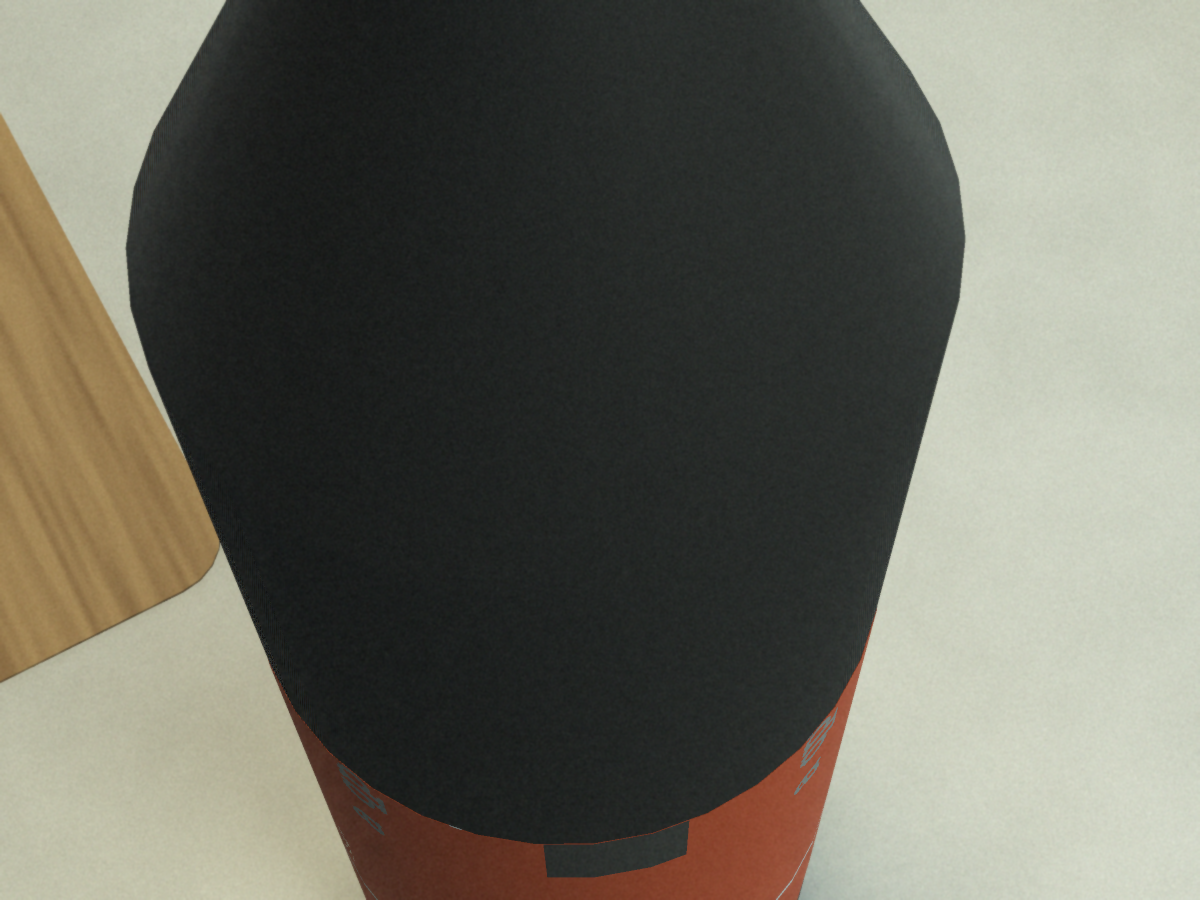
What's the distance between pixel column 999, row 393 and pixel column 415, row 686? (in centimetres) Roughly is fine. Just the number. 28
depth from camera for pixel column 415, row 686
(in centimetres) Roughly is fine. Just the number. 21
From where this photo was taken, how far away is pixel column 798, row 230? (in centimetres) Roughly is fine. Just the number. 18
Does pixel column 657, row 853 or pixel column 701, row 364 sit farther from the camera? pixel column 657, row 853
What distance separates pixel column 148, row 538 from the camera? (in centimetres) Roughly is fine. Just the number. 45
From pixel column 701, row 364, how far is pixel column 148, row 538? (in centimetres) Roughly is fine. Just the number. 30
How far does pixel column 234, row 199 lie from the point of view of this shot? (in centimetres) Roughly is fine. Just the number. 18
